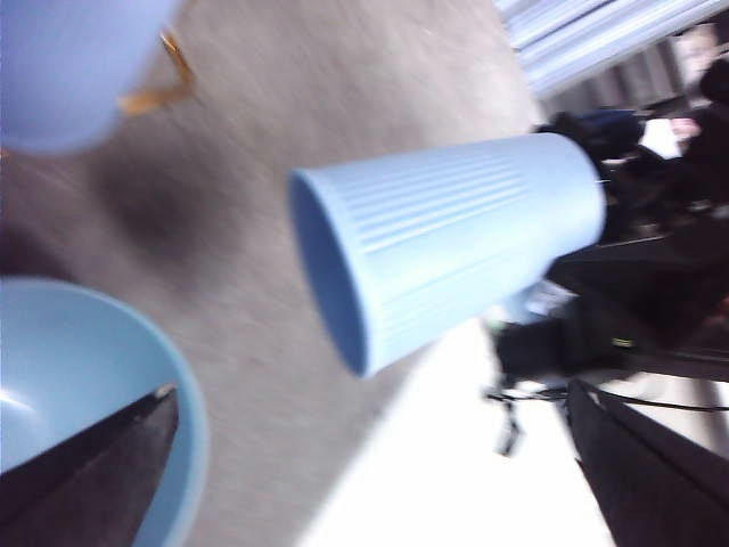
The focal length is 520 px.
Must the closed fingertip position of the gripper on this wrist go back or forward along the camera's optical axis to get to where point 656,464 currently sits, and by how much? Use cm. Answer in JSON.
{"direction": "back", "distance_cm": 3.6}

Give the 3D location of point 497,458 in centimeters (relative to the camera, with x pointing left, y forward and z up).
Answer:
(-11.5, 48.3, -17.2)

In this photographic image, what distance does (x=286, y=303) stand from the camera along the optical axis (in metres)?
0.330

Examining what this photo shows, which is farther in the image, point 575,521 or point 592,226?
point 575,521

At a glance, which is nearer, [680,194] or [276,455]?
[680,194]

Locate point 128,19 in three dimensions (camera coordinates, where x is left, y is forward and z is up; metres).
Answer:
(0.074, 0.158, 0.077)

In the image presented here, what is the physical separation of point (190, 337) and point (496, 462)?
0.325 metres

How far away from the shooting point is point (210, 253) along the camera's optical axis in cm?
29.5

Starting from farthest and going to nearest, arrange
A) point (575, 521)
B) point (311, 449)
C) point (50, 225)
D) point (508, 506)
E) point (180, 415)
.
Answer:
point (575, 521), point (508, 506), point (311, 449), point (50, 225), point (180, 415)

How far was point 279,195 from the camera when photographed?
0.349 meters

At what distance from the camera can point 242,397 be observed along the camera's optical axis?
289 millimetres

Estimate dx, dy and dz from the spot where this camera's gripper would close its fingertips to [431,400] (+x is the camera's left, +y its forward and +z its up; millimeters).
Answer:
(-47, 301, -74)

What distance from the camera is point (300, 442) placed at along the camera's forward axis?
12.34 inches

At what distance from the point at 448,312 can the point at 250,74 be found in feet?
0.859

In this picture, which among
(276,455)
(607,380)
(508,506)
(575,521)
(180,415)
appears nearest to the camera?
(180,415)

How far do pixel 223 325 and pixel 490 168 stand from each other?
178 millimetres

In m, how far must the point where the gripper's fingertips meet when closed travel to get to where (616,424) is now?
0.051

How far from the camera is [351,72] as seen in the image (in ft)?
1.482

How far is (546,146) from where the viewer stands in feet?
0.686

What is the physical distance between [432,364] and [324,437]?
13.9cm

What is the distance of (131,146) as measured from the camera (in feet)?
0.900

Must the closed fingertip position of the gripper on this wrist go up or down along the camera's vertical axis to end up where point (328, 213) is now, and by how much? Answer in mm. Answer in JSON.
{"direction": "up", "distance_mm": 47}

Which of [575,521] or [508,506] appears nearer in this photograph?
[508,506]

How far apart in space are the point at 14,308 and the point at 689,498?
198 mm

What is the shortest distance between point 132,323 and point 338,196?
0.330ft

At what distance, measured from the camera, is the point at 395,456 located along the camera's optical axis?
377mm

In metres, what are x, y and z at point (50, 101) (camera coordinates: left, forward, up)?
(0.109, 0.176, 0.058)
